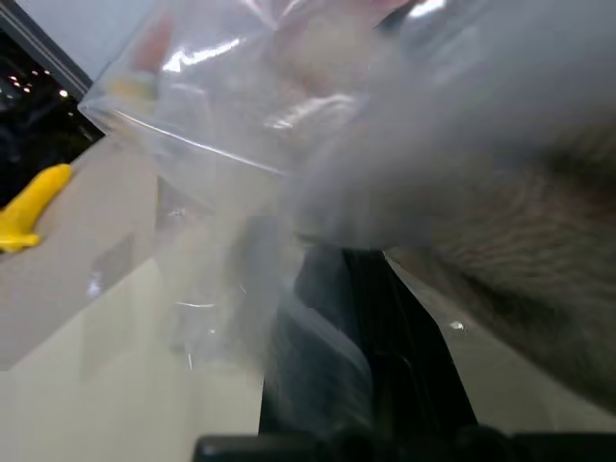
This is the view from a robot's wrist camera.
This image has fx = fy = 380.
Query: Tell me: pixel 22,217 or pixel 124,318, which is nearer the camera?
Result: pixel 124,318
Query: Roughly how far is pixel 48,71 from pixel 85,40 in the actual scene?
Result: 3.3 inches
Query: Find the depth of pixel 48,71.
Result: 26.0 inches
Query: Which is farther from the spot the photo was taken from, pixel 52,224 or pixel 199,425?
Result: pixel 52,224
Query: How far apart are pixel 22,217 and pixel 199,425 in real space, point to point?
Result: 17.5 inches
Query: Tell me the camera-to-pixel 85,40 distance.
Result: 26.5 inches
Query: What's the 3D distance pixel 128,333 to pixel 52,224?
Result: 11.8 inches
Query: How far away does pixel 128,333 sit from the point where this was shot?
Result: 8.8 inches
